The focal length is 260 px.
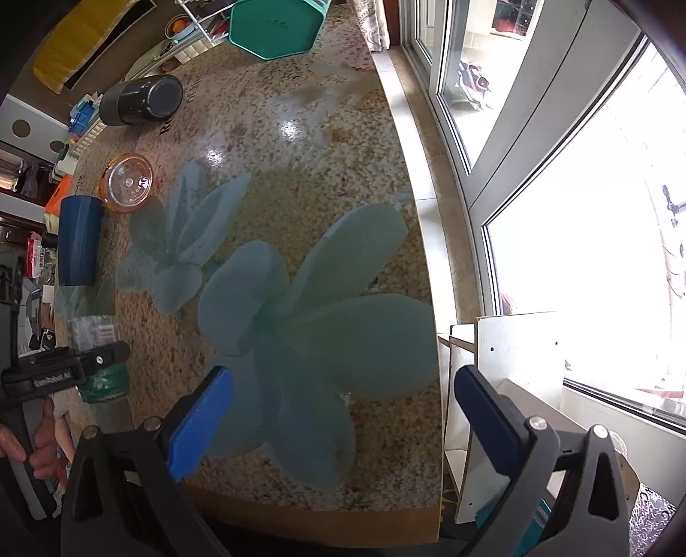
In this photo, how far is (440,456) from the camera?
15.7 centimetres

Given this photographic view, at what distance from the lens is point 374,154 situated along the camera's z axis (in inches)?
7.11

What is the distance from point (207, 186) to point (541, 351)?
525mm

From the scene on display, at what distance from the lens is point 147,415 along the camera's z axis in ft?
0.670

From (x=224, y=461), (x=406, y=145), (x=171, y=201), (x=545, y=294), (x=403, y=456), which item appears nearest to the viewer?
(x=403, y=456)

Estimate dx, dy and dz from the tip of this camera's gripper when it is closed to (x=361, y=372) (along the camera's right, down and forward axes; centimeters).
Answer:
(0.9, 1.8, 4.2)

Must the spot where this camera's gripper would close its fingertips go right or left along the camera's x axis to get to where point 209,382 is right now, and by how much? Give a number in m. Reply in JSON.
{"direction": "left", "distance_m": 0.056}

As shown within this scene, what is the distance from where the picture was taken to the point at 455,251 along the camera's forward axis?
904mm

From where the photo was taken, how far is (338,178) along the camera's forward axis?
184 mm

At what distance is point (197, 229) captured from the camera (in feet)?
0.666

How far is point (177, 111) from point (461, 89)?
1.103m

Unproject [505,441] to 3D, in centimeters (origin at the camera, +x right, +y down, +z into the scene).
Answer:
(5.2, 4.9, 6.3)

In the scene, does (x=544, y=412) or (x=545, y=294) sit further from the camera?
(x=545, y=294)

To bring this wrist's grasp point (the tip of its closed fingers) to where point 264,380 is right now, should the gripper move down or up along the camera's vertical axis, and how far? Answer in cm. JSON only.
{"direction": "down", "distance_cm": 3.0}

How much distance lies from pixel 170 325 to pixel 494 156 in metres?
0.754

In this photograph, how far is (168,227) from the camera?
8.30 inches

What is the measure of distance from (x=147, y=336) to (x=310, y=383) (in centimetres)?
17.9

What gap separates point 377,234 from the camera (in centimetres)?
17.6

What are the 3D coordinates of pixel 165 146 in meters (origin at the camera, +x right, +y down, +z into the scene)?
(-0.217, -0.175, 0.226)

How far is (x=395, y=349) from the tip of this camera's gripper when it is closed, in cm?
5.1

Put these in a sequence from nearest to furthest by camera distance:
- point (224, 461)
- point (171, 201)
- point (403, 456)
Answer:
point (403, 456) < point (224, 461) < point (171, 201)

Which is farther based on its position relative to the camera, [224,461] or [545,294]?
[545,294]

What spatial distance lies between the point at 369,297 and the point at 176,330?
174 millimetres

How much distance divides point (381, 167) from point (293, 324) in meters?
0.132

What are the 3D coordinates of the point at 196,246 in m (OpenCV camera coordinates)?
(-0.130, -0.039, 0.202)

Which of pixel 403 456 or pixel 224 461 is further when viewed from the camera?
pixel 224 461

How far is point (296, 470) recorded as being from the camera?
173 mm
